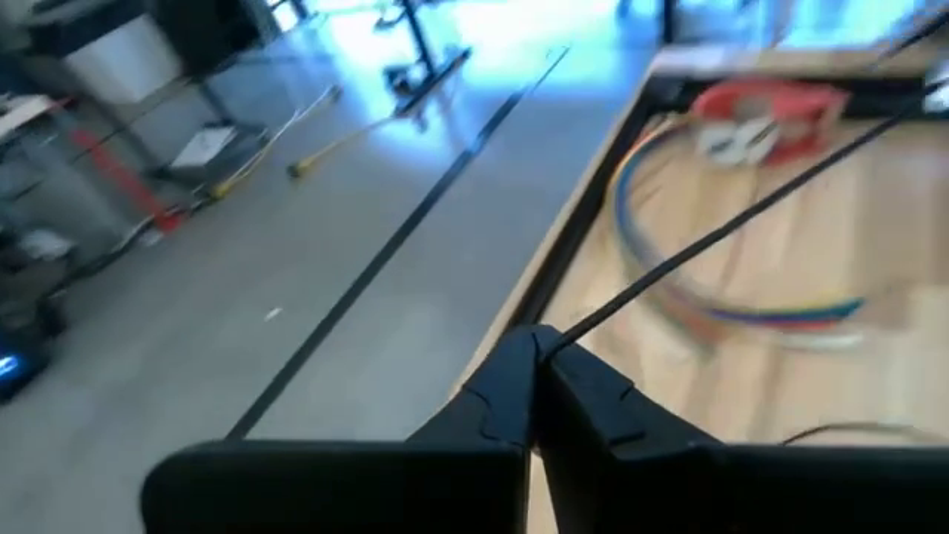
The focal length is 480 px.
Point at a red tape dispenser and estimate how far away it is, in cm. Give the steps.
Pixel: (765, 119)
Opposite edges: (770, 80), (770, 163)
Apparent size = 163 - 80 = 83 px
True size: about 8.9 cm
Distance = focal length * true size / apparent size = 480 * 8.9 / 83 = 51.5 cm
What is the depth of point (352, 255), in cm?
199.3
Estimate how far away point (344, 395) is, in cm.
151.2
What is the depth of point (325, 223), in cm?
221.6
